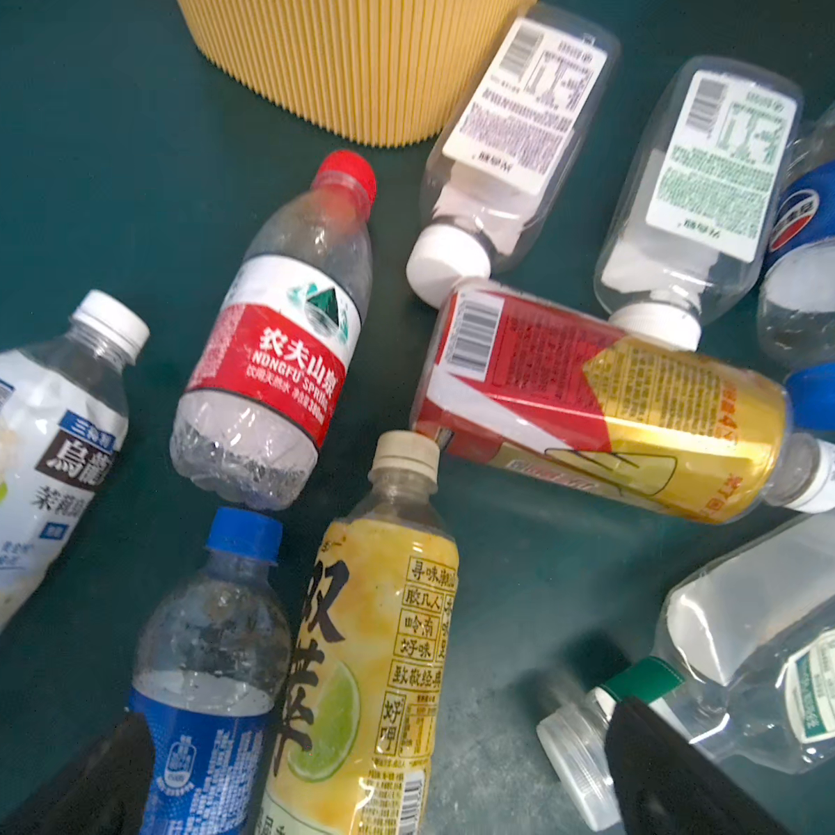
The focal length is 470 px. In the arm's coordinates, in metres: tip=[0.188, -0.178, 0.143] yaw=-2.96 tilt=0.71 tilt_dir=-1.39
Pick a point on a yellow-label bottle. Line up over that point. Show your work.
Yellow-label bottle: pixel (362, 651)
Going straight down, the gripper lands at: (364, 667)
Error right in the picture ≈ 0.000 m
Error up in the picture ≈ 0.005 m
Picture right, in the arm's axes = (cos(yaw), sin(yaw)) = (cos(-2.96), sin(-2.96)) = (-0.984, -0.181)
Picture up, in the arm's axes = (-sin(yaw), cos(yaw)) = (0.181, -0.984)
Move = error right × picture right + error up × picture up = 0.000 × (-0.984, -0.181) + 0.005 × (0.181, -0.984) = (0.001, -0.005) m
New position = tip + move = (0.188, -0.178) + (0.001, -0.005) = (0.189, -0.183) m
Length of the move = √(0.001² + (-0.005)²) = 0.005 m
Already lined up (within 0.02 m)? 0.005 < 0.02, so yes
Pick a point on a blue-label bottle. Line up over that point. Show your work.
Blue-label bottle: pixel (202, 687)
Going straight down, the gripper lands at: (364, 667)
Error right in the picture ≈ -0.058 m
Error up in the picture ≈ -0.008 m
Picture right, in the arm's axes = (cos(yaw), sin(yaw)) = (cos(-2.96), sin(-2.96)) = (-0.984, -0.181)
Picture up, in the arm's axes = (-sin(yaw), cos(yaw)) = (0.181, -0.984)
Move = error right × picture right + error up × picture up = -0.058 × (-0.984, -0.181) + (-0.008) × (0.181, -0.984) = (0.056, 0.018) m
New position = tip + move = (0.188, -0.178) + (0.056, 0.018) = (0.244, -0.160) m
Length of the move = √(0.056² + 0.018²) = 0.059 m
Already lined up (within 0.02 m)? 0.059 ≥ 0.02, so no
